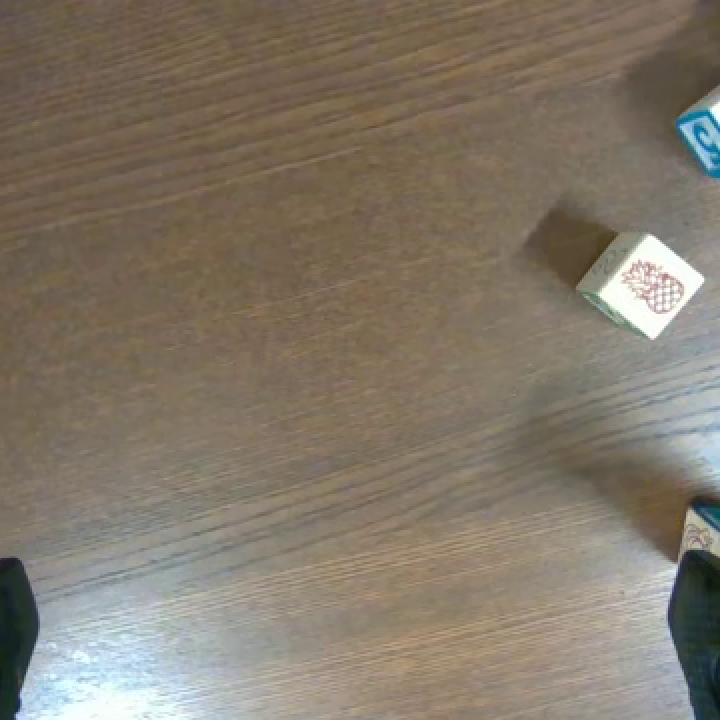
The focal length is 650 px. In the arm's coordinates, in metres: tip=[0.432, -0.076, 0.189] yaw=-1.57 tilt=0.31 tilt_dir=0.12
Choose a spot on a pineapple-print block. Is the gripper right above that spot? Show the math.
Pineapple-print block: pixel (643, 283)
Going straight down, the gripper lands at: (373, 373)
Offset right in the picture ≈ 0.104 m
Offset up in the picture ≈ 0.043 m
Picture right, in the arm's axes = (cos(yaw), sin(yaw)) = (cos(-1.57), sin(-1.57)) = (0.001, -1.000)
Picture up, in the arm's axes = (-sin(yaw), cos(yaw)) = (1.000, 0.001)
Move = offset right × picture right + offset up × picture up = 0.104 × (0.001, -1.000) + 0.043 × (1.000, 0.001) = (0.043, -0.104) m
Goal = tip + move = (0.432, -0.076) + (0.043, -0.104) = (0.475, -0.180) m
Length of the move = √(0.043² + (-0.104)²) = 0.113 m
Lined up (within 0.02 m)? 0.113 ≥ 0.02, so no
